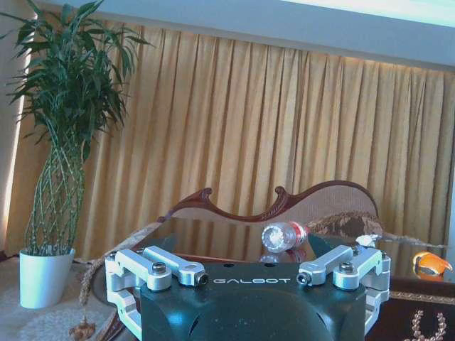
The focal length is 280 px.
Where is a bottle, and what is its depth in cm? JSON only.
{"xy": [281, 237], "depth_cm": 60.6}
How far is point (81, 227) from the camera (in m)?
2.52
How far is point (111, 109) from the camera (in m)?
2.25
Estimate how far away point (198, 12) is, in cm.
226.6
